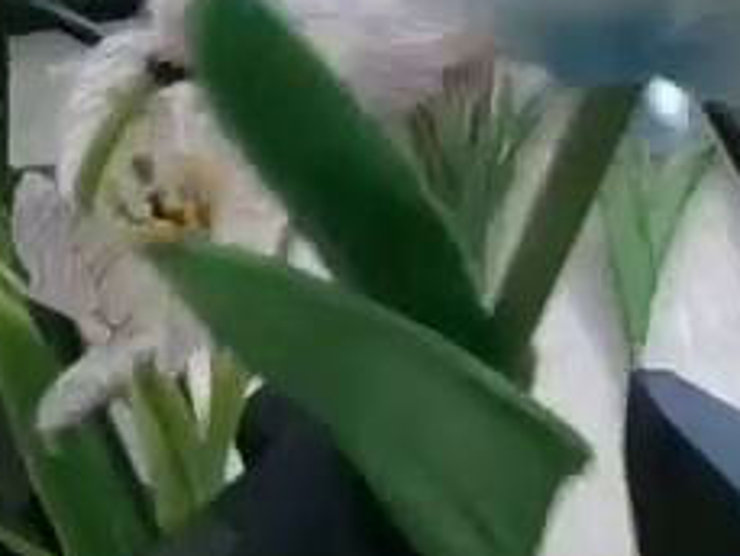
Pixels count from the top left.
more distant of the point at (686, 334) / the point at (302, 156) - The point at (686, 334).
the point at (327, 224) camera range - 8.2 centimetres.
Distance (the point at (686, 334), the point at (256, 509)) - 35.2 centimetres.
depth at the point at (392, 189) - 8.2 centimetres.
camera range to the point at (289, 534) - 7.1 centimetres.
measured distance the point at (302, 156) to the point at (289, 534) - 2.8 centimetres.
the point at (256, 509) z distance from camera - 7.5 centimetres.
